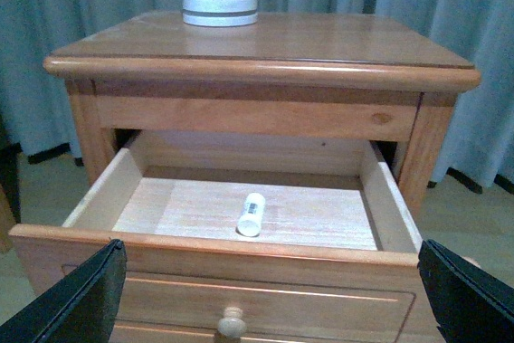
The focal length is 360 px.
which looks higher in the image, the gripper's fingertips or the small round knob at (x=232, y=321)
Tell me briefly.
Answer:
In the image, the gripper's fingertips appear higher than the small round knob at (x=232, y=321).
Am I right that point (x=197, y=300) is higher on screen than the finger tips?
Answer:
No.
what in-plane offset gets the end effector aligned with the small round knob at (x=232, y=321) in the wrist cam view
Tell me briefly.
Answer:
About 16mm to the left and 202mm down.
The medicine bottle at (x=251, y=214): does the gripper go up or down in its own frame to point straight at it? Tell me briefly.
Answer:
Shift down.
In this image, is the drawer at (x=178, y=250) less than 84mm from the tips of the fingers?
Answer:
No
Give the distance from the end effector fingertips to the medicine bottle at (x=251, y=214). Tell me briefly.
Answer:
379mm from the fingertips.
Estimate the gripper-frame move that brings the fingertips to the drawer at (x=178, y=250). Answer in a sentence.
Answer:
It's 58mm to the left, 126mm down and 140mm forward in the gripper's frame.
